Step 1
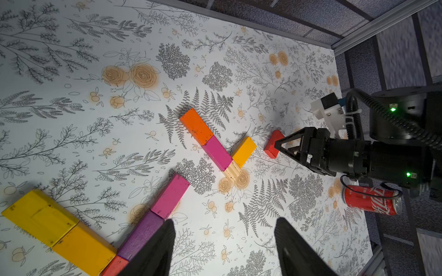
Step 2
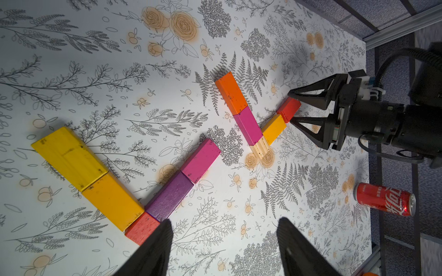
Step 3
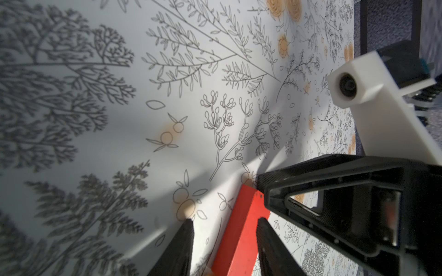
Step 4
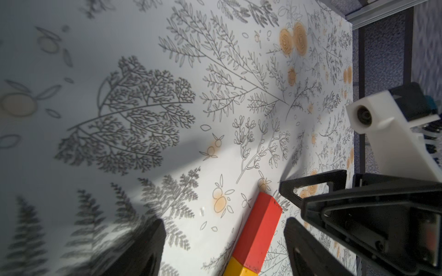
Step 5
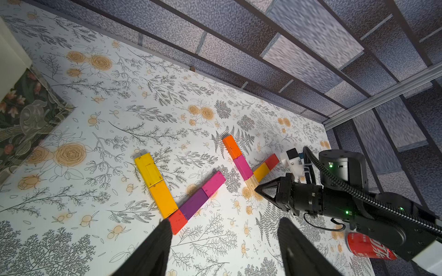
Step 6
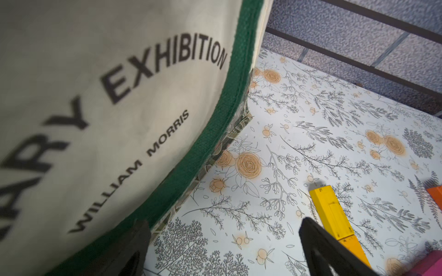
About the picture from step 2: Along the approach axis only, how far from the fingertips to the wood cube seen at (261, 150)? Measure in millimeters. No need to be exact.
182 mm
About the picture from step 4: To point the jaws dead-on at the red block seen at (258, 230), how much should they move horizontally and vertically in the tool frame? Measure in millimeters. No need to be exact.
32 mm right, 46 mm down
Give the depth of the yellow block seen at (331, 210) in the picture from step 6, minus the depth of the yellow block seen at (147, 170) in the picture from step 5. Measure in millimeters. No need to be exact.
-92 mm
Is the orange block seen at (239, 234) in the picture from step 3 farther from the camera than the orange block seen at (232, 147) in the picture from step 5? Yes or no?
No
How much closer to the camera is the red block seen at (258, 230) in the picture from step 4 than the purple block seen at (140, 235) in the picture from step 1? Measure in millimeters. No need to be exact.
76 mm
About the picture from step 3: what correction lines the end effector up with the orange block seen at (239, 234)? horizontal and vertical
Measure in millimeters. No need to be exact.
11 mm right, 19 mm down
